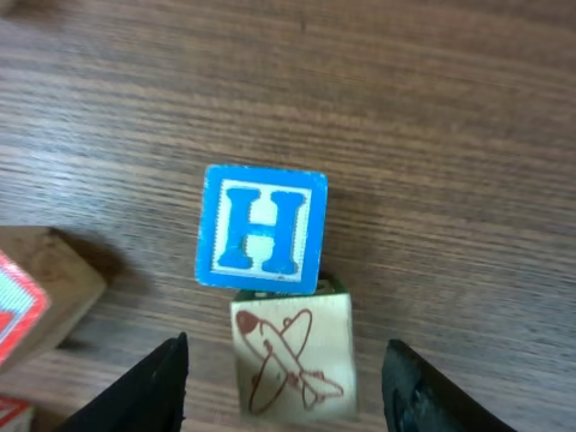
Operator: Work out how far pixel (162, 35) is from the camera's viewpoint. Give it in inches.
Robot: 5.2 inches.
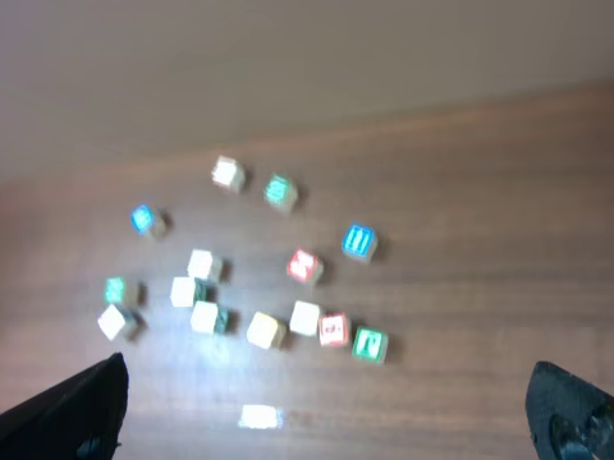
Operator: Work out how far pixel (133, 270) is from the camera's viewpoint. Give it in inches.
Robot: 24.0 inches.
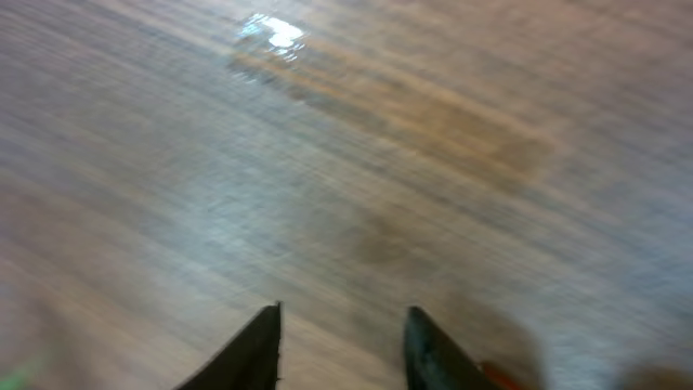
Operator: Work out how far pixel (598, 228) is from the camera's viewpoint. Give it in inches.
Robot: 3.6 inches.
